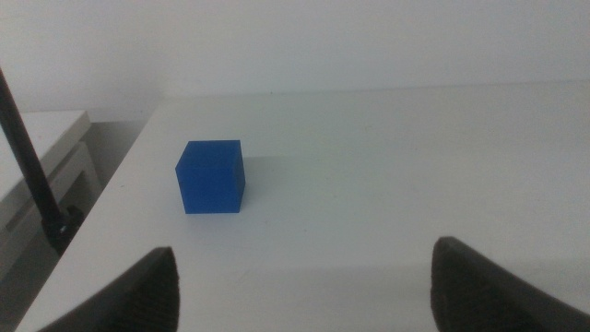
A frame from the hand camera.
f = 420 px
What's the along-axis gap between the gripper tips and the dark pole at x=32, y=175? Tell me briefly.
About 277 millimetres along the axis.
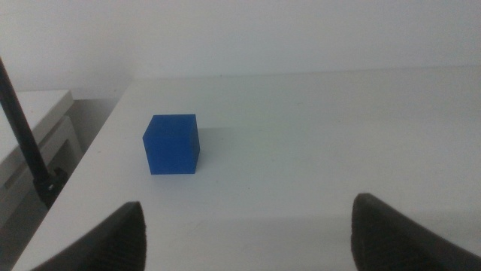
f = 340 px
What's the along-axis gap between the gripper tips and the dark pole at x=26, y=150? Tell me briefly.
About 275 millimetres along the axis.
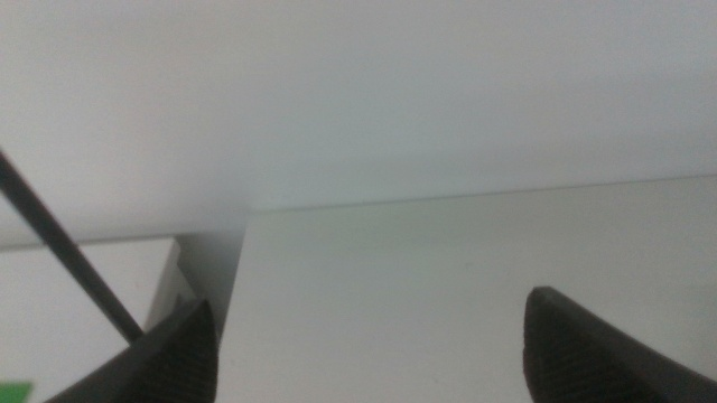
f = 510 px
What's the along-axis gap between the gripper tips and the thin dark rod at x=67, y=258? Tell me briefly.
About 295 millimetres along the axis.
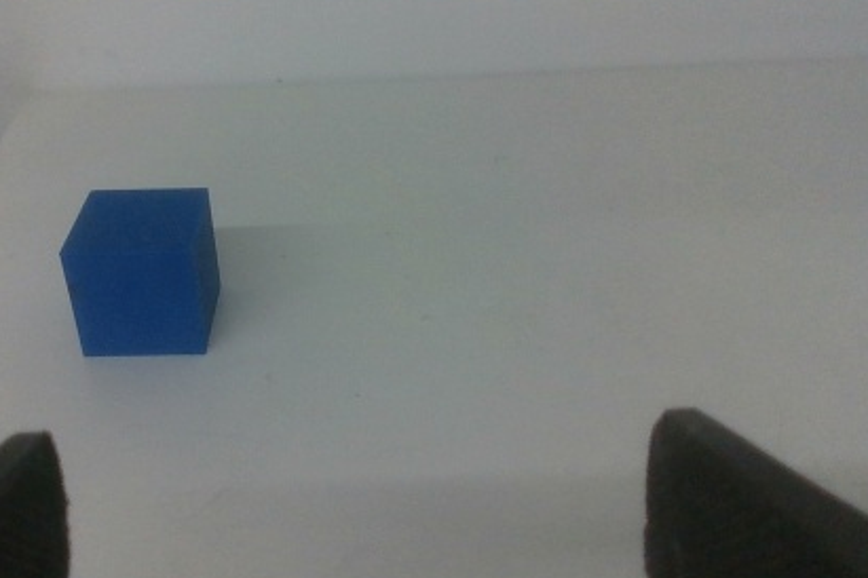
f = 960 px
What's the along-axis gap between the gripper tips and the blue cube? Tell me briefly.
About 240 millimetres along the axis.
